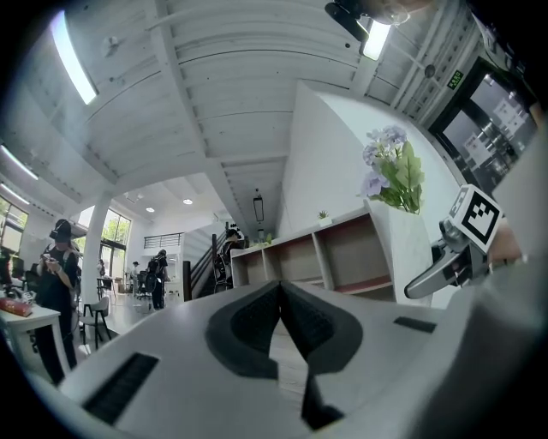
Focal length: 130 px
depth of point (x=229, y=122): 1.31 m
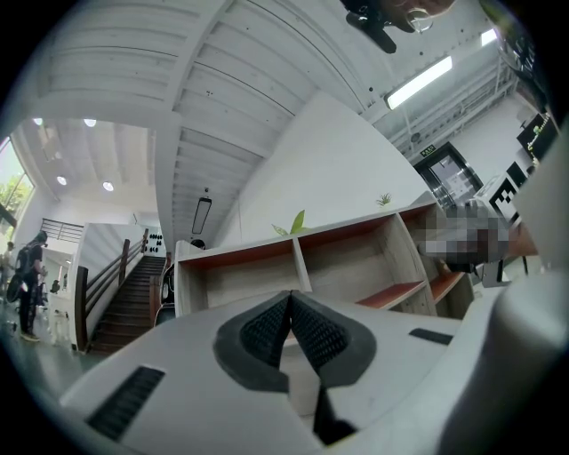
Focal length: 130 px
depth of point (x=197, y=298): 0.31 m
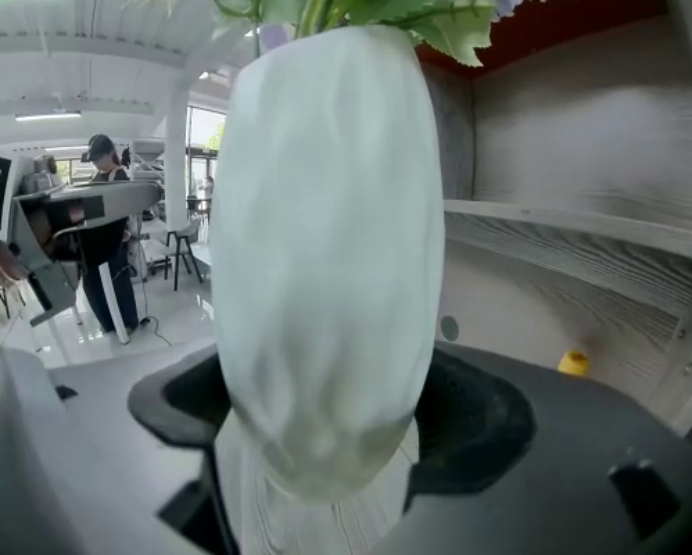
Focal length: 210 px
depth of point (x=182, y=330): 1.46 m
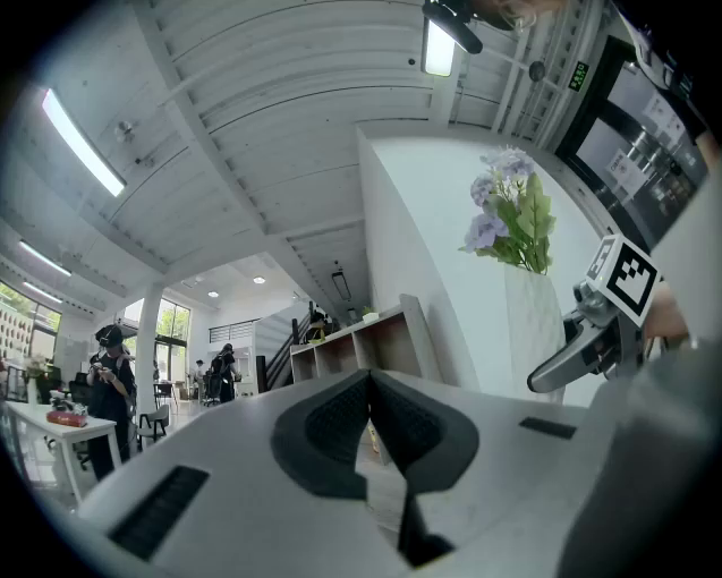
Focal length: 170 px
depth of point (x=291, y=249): 2.28 m
